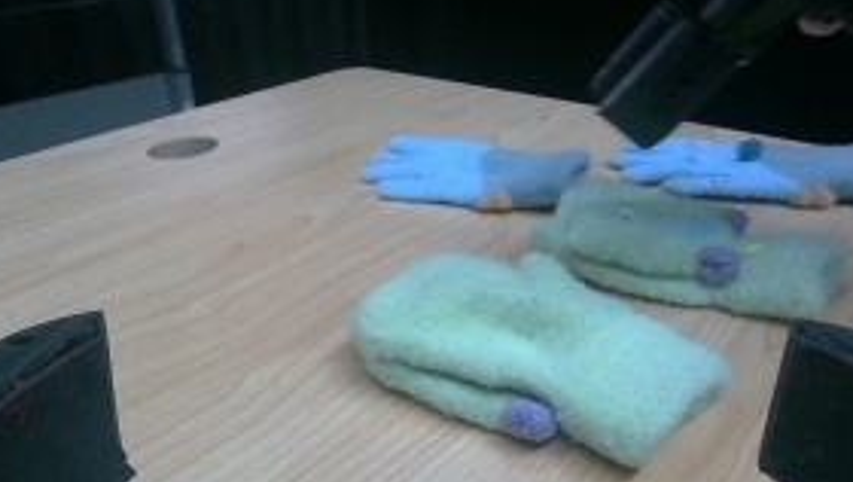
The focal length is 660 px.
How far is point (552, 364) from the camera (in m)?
0.205
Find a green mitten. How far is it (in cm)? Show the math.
Location: (488, 337)
Endpoints: (388, 284), (681, 420)
Span in pixels = √((681 − 388)² + (420 − 284)²) = 323 px
True span ≈ 10.3 cm
Distance from the camera = focal length × true span ÷ span in pixels = 660 × 10.3 ÷ 323 = 21.0 cm
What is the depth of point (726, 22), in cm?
20.1
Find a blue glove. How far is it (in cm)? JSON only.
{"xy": [741, 172], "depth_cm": 35.4}
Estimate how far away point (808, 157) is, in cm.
35.0
